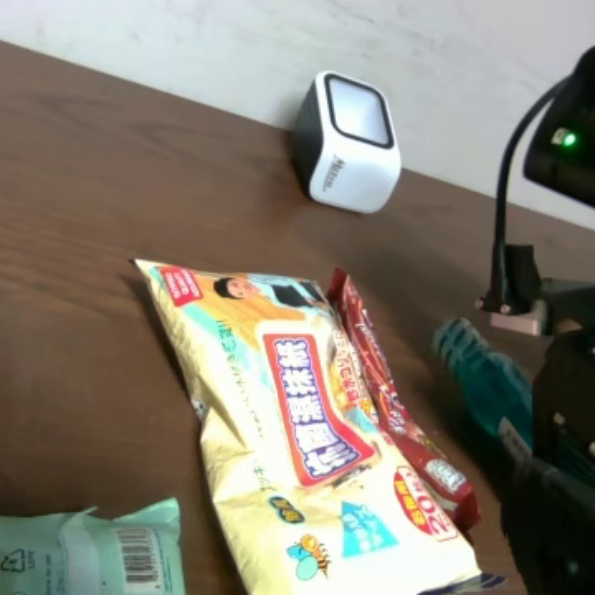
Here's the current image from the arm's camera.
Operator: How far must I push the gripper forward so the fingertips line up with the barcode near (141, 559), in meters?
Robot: 0.067 meters
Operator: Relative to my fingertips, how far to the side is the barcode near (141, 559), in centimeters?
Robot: Left: 3.8 centimeters
